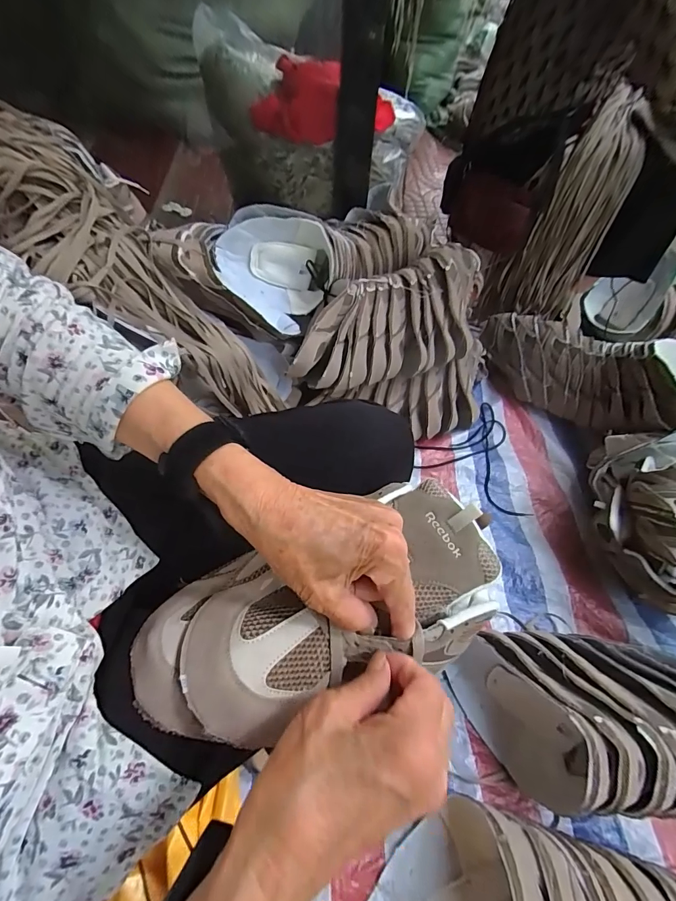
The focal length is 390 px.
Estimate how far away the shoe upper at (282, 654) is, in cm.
27.9
